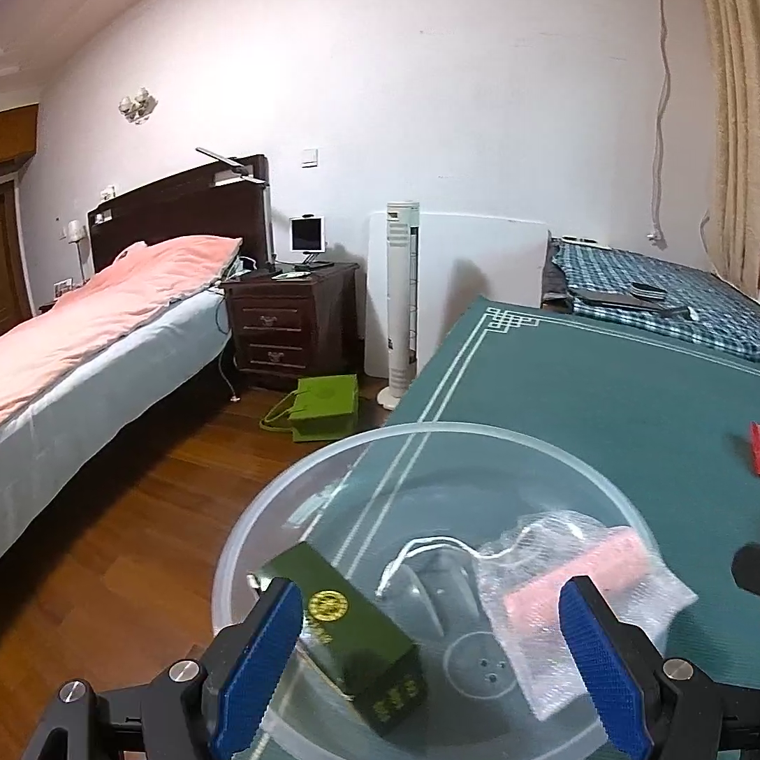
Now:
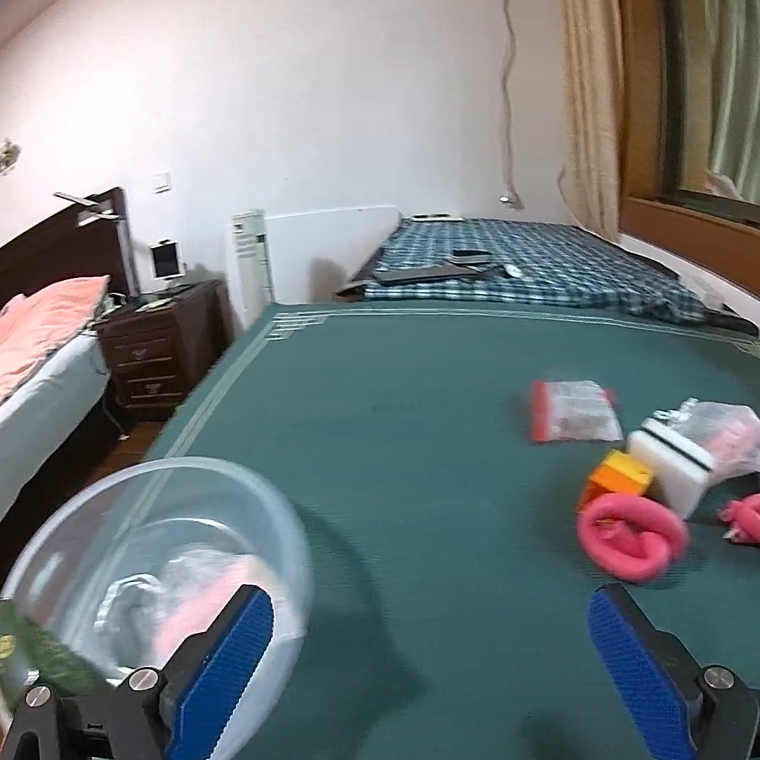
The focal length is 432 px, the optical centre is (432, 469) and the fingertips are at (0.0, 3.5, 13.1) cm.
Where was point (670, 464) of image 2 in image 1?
out of view
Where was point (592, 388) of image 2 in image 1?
out of view
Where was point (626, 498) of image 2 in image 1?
out of view
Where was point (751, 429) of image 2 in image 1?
out of view
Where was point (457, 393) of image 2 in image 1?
[687, 420]
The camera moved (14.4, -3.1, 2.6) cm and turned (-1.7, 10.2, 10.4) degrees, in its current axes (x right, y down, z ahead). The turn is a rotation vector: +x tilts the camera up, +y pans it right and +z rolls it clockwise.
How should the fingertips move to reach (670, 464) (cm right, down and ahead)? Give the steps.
Same point in image 1: out of view, so can't triangulate
Depth by eye ≈ 23.8 cm
Right of the camera ≈ 14.7 cm
Down from the camera ≈ -0.3 cm
Offset = (right, down, depth) - fingertips = (14.7, -0.3, 23.8) - (0.0, 3.5, 13.1) = (14.7, -3.8, 10.7) cm
Is that point where the fingertips would close? no
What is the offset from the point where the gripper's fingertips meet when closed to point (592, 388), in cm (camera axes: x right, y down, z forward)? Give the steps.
Same point in image 1: out of view, so can't triangulate
Depth by eye ≈ 32.4 cm
Right of the camera ≈ 12.7 cm
Down from the camera ≈ -6.4 cm
Offset = (right, down, depth) - fingertips = (12.7, -6.4, 32.4) - (0.0, 3.5, 13.1) = (12.7, -9.9, 19.3) cm
Is that point where the fingertips would close? no
